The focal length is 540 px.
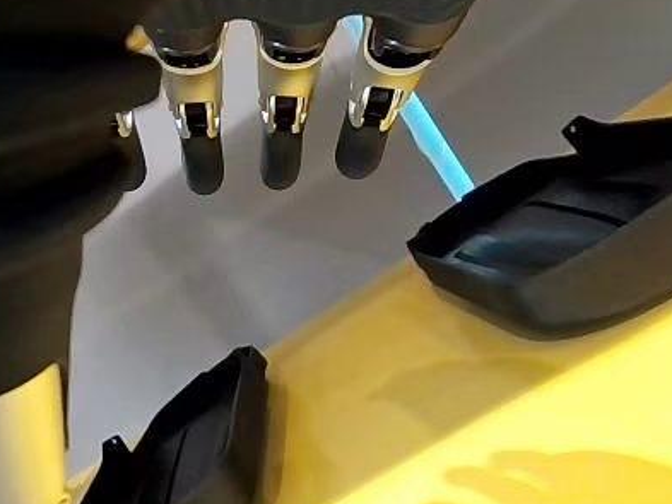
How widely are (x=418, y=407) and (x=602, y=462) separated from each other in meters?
0.107

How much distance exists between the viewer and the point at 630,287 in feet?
0.763

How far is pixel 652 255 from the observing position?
0.748 ft

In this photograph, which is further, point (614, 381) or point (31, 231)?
point (614, 381)

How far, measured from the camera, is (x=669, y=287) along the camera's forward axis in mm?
232

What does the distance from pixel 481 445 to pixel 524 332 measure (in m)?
0.078

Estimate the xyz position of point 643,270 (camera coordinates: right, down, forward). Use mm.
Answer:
(117, 8, 230)

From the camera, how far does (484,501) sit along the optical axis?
0.646ft

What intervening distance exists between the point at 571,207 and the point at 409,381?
0.525 ft

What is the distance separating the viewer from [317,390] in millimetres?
393

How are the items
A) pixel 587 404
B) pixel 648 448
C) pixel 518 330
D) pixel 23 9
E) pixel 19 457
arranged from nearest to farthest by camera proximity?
pixel 23 9 < pixel 19 457 < pixel 648 448 < pixel 587 404 < pixel 518 330

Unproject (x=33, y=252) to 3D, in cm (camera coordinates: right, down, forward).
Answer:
(-3.3, 0.0, 5.6)

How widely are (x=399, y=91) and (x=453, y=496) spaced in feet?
0.488

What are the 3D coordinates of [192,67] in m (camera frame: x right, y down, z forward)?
(-0.041, -0.052, 0.151)

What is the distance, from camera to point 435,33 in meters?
0.115

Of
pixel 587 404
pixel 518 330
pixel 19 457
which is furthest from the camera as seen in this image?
pixel 518 330

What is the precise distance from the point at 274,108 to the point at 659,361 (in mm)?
163

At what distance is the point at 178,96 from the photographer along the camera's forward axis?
0.160 meters

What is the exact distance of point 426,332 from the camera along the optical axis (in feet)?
1.199

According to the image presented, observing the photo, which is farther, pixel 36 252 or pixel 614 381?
pixel 614 381

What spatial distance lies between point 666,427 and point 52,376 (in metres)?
0.183

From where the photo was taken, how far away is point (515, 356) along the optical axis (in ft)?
0.896

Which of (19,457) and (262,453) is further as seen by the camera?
(262,453)
